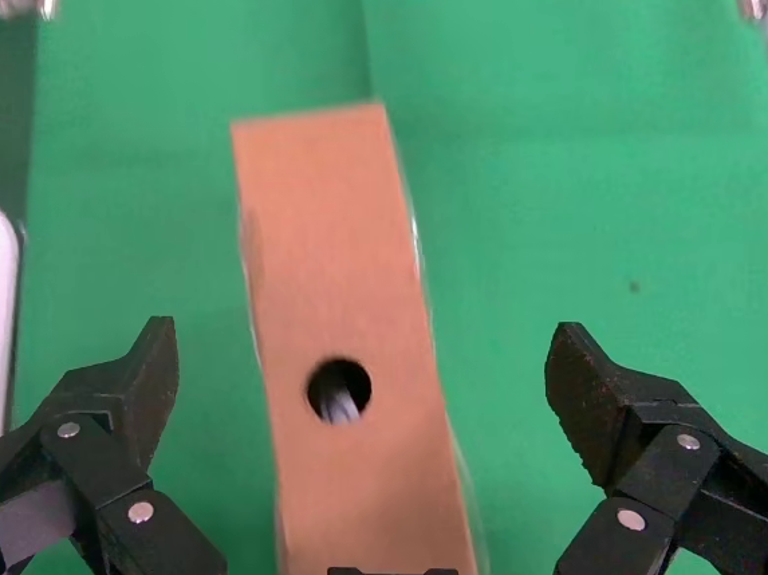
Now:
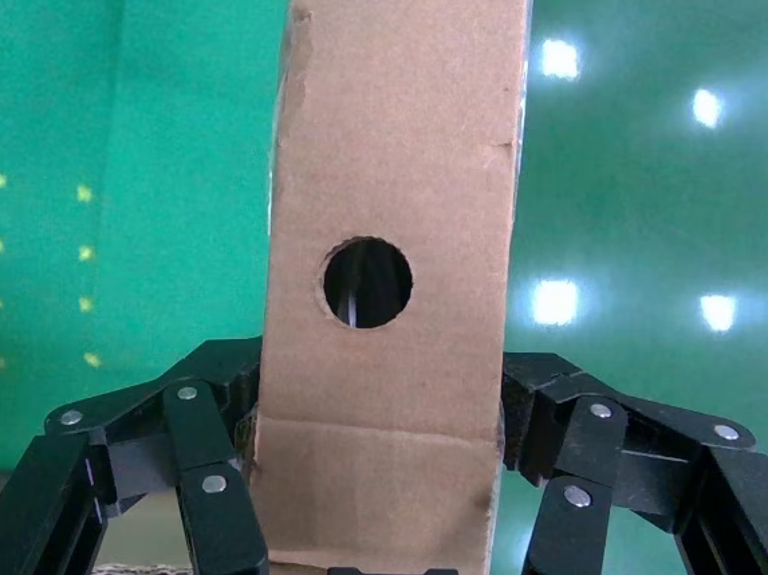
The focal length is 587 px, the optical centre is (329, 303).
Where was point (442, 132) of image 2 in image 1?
moved
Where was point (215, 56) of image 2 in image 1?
[466, 96]
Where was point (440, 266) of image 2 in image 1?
moved
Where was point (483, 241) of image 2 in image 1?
moved
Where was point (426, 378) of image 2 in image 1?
moved
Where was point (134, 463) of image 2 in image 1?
on the gripper
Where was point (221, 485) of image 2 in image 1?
on the gripper
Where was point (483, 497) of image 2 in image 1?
moved
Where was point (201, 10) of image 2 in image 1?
[437, 47]
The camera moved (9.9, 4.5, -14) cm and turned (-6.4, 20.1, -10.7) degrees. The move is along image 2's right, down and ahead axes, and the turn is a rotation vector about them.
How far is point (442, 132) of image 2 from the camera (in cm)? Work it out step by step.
Match in image 1: it moved, so can't triangulate
Estimated depth ≈ 11.6 cm
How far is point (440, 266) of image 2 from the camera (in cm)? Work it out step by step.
Match in image 1: it moved, so can't triangulate
Estimated depth ≈ 11.6 cm
